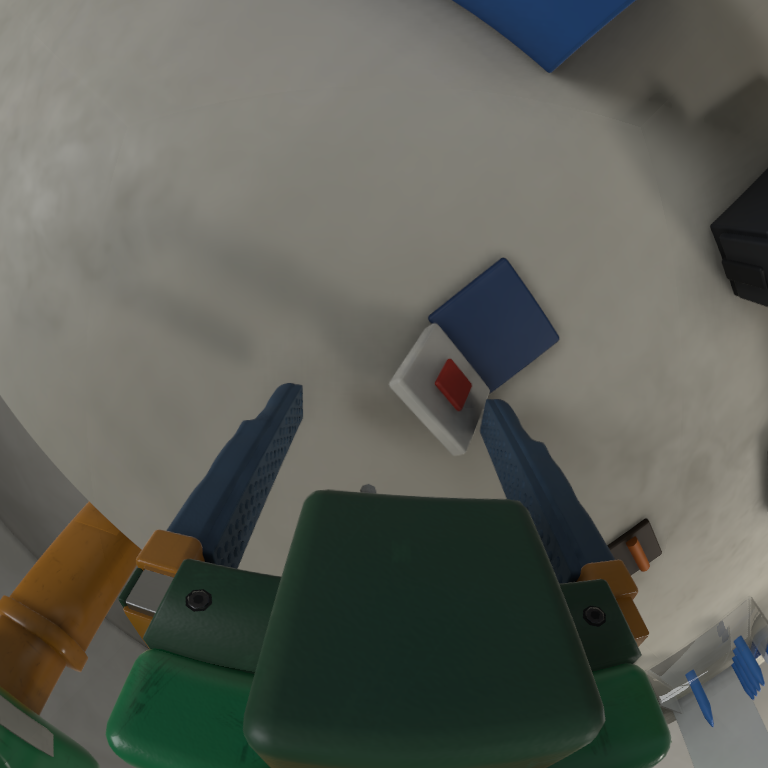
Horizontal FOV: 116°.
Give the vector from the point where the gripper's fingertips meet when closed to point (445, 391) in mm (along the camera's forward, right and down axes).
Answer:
(-10, 22, -8)

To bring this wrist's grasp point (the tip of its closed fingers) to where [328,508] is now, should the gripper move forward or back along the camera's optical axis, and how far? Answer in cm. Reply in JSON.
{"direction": "back", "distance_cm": 12.3}

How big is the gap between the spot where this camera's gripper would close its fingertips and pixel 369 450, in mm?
50

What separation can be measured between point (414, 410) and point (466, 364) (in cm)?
4.1

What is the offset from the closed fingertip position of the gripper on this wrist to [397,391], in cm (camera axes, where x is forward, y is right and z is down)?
(-1.7, 0.1, -0.8)

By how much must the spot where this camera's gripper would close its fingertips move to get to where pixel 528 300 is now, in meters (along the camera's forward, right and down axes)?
(0.002, 0.065, -0.051)

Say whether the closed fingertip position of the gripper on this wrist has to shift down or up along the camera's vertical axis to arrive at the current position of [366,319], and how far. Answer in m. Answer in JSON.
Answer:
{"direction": "up", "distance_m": 0.042}

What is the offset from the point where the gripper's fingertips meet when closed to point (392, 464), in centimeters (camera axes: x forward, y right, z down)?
(4.4, 0.1, 3.5)

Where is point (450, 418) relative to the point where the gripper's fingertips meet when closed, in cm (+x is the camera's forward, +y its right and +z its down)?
(-0.9, 2.4, 0.4)

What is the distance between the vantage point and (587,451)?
0.681 ft

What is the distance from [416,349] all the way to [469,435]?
4.5 centimetres

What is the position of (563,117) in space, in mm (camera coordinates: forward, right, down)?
(139, 87, -130)

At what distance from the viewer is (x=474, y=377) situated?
179 mm

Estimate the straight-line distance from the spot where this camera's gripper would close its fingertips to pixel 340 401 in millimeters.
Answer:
40

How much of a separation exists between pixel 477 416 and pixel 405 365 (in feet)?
0.15

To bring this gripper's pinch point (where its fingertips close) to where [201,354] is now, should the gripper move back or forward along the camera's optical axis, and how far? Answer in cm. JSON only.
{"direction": "forward", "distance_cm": 2.1}

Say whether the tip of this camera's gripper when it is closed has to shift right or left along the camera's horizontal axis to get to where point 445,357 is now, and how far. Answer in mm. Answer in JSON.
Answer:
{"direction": "right", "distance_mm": 23}

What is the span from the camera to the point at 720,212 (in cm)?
14.7

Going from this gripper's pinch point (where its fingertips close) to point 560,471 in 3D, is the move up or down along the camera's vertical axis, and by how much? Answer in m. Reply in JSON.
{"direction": "down", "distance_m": 0.017}

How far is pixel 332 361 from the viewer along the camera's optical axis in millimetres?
190
